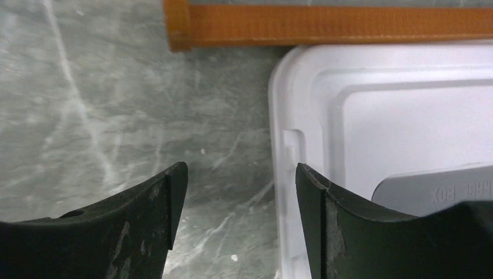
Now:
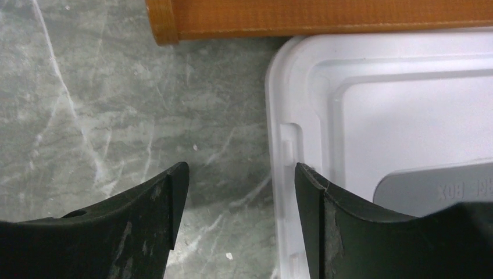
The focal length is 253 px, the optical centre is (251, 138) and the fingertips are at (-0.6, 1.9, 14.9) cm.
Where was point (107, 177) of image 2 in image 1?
[116, 180]
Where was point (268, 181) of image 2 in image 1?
[272, 184]
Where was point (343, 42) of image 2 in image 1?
[345, 52]
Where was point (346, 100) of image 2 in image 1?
[346, 108]
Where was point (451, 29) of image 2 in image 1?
[446, 41]
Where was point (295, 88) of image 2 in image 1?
[299, 95]
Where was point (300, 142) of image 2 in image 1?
[302, 147]
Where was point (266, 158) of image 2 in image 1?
[271, 162]
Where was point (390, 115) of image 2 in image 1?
[388, 122]
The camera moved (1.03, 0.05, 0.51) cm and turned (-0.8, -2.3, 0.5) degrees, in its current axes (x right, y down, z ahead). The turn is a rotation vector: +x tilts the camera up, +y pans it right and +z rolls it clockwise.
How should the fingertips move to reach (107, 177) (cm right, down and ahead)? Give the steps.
Match in image 1: (116, 180)
Lens distortion: small
Without the rotation = (116, 180) rotated by (0.8, 2.3, -0.5) degrees = (129, 177)
Disparity in x = 129 − 107 = 22 px
Pixels from centre = 129 − 251 = -122 px
Depth = (focal length × move right − pixels from centre × move ahead) ÷ disparity = (253 × 1.03 − (-122) × 0.51) ÷ 22 = (260.59 − (-62.22)) ÷ 22 = 322.81 ÷ 22 = 14.7 cm
Right of the camera = (x − centre x) × depth ÷ focal length = (107 − 251) × 14.7 ÷ 253 = -8.4 cm
Down from the camera = (y − centre y) × depth ÷ focal length = (177 − 138) × 14.7 ÷ 253 = 2.3 cm
Offset = (right, down, depth) − fingertips = (-8.4, 2.3, 14.7) − (-0.6, 1.9, 14.9) = (-7.8, 0.4, -0.2) cm
Between the fingers? no
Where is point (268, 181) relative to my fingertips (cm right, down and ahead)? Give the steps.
Match in image 1: (272, 184)
Lens distortion: small
Without the rotation = (272, 184) rotated by (0.8, 2.3, -0.5) degrees = (283, 180)
Disparity in x = 283 − 268 = 15 px
Pixels from centre = 283 − 251 = 32 px
Depth = (focal length × move right − pixels from centre × move ahead) ÷ disparity = (253 × 1.03 − 32 × 0.51) ÷ 15 = (260.59 − 16.32) ÷ 15 = 244.27 ÷ 15 = 16.3 cm
Right of the camera = (x − centre x) × depth ÷ focal length = (268 − 251) × 16.3 ÷ 253 = 1.1 cm
Down from the camera = (y − centre y) × depth ÷ focal length = (181 − 138) × 16.3 ÷ 253 = 2.8 cm
Offset = (right, down, depth) − fingertips = (1.1, 2.8, 16.3) − (-0.6, 1.9, 14.9) = (1.7, 0.9, 1.4) cm
Between the fingers? maybe
